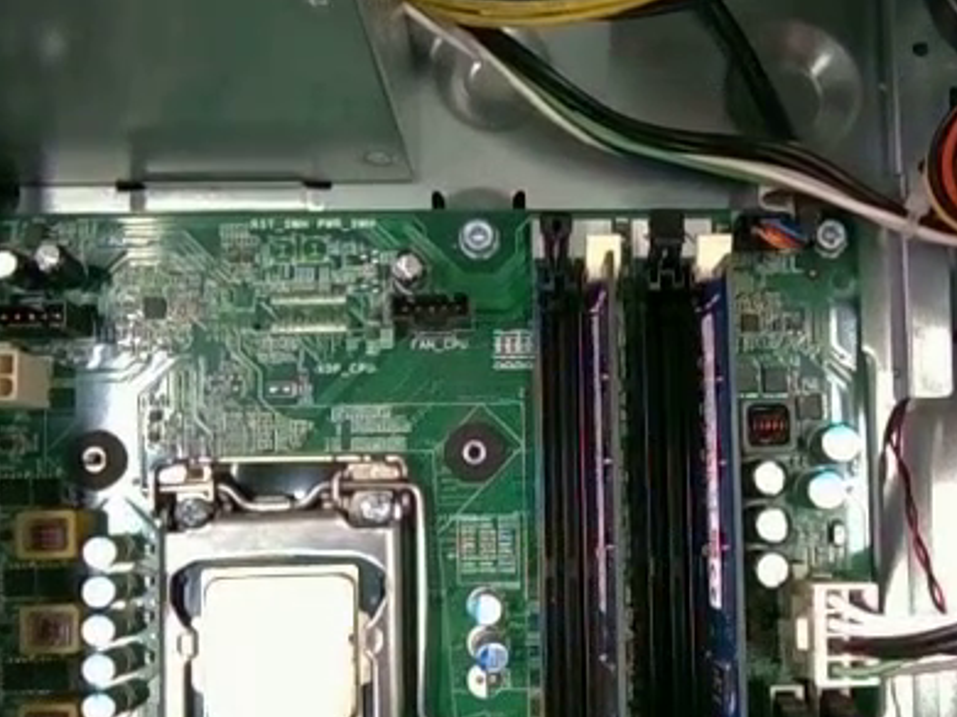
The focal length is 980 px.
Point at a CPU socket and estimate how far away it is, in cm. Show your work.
Pixel: (293, 634)
Endpoints: (162, 645), (422, 639)
Size in the image = √((422 − 162)² + (645 − 639)²) = 260 px
Physical size ≈ 5.0 cm
Distance from the camera = focal length × physical size / size in the image = 980 × 5.0 / 260 = 18.8 cm
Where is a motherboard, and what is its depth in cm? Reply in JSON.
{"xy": [256, 565], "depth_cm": 18.8}
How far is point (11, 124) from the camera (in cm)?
17.1
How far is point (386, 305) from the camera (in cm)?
19.8
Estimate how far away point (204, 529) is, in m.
0.188
